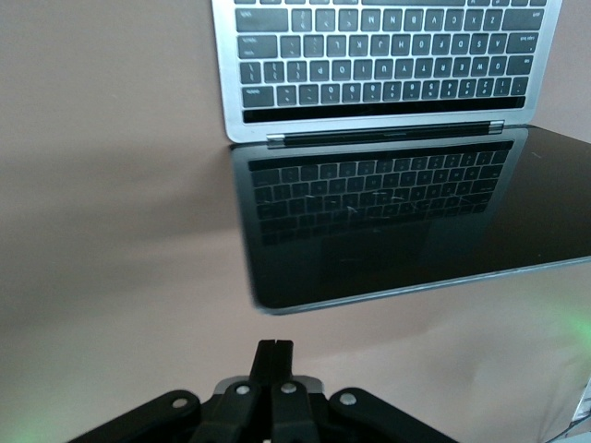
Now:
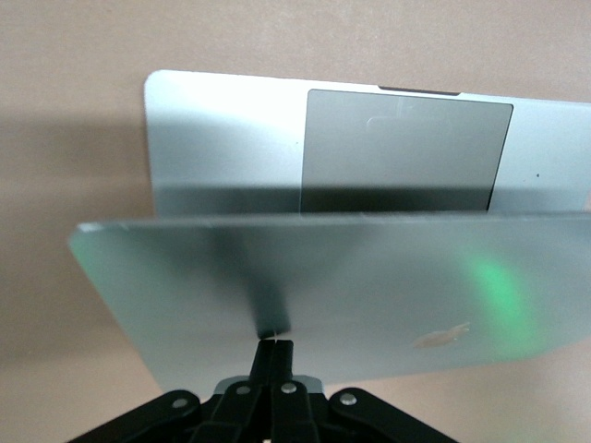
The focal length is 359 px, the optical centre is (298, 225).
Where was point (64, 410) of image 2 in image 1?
[144, 157]
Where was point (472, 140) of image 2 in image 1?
out of view
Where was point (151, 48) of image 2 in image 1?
out of view
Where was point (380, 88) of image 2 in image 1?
out of view
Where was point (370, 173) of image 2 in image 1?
out of view
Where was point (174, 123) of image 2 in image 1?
out of view
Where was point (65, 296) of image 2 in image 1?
[139, 39]
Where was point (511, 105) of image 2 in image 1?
out of view
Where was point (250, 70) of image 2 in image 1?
out of view
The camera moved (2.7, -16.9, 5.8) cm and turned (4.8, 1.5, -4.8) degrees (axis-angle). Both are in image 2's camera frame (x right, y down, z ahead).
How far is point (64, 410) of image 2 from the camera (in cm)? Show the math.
Same point in image 1: (144, 157)
Lens distortion: small
With the camera's turn undone = (144, 157) rotated by (-4.8, -1.5, 4.8) degrees = (140, 174)
Disparity in y = 174 - 410 = -236 px
Pixels from centre = 174 - 225 = -51 px
Depth = (focal length * move down - pixels from centre * move ahead) / disparity = (359 * (-16.9) - (-51) * 5.8) / (-236) = (-6067.1 - (-295.8)) / (-236) = -5771.3 / (-236) = 24.5 cm
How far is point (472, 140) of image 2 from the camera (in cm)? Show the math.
Same point in image 1: out of view, so can't triangulate
Depth ≈ 23.0 cm
